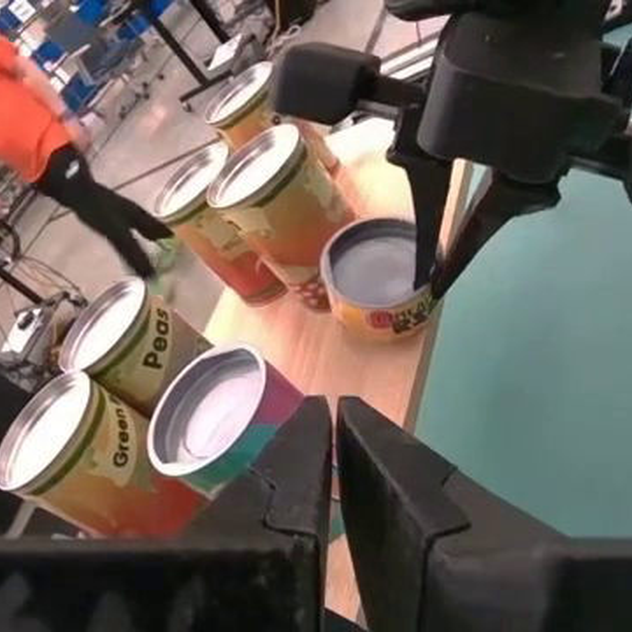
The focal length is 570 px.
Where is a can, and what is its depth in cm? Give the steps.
Location: (381, 281)
Endpoints: (359, 222), (392, 339)
Apparent size = sqrt((392 - 359)**2 + (339 - 222)**2) = 122 px
Actual size ~ 6.7 cm
Distance = focal length * actual size / apparent size = 570 * 6.7 / 122 = 31.3 cm
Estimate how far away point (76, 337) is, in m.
0.346
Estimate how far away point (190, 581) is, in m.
0.035
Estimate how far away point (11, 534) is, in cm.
234.7
